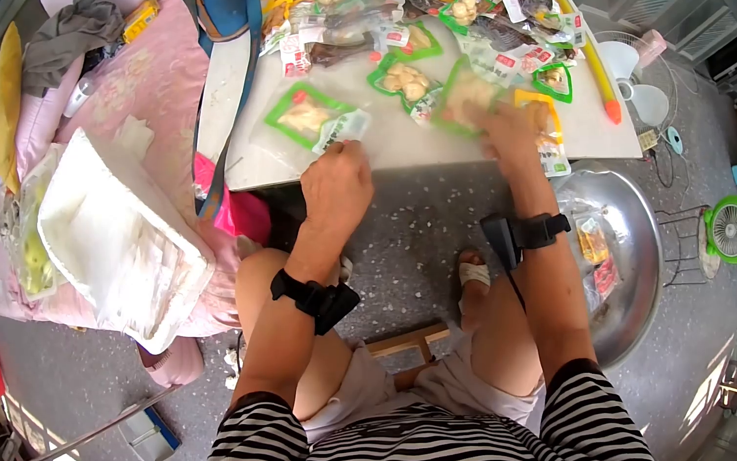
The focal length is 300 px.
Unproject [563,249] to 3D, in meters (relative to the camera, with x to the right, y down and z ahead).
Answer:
(0.222, 0.023, 0.291)

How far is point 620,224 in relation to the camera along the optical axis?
2.667 ft

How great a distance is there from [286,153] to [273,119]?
5.7cm

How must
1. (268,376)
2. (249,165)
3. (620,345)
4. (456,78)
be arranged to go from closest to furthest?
(268,376) → (456,78) → (249,165) → (620,345)

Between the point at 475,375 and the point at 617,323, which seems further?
the point at 617,323

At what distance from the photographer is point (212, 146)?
1.303 ft

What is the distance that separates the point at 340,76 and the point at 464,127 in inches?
7.74

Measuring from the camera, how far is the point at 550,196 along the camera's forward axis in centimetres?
29.3

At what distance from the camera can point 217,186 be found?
37.6 centimetres

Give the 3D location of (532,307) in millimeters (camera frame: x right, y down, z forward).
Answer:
(200, 95, 319)

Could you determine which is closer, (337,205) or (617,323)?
(337,205)

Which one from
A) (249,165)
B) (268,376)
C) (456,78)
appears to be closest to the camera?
(268,376)

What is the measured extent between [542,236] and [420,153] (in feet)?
0.620

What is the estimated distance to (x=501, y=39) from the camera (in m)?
0.386

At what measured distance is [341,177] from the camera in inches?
12.45

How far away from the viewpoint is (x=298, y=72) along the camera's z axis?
404 mm

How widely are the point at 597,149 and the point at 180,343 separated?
1148 mm

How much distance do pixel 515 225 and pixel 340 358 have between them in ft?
1.043

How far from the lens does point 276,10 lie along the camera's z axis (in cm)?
40.7

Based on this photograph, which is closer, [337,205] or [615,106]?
[337,205]

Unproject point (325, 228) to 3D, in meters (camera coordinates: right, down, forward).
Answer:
(-0.046, -0.002, 0.318)

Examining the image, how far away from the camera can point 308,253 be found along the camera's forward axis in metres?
0.321

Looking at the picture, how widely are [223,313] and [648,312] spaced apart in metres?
1.256
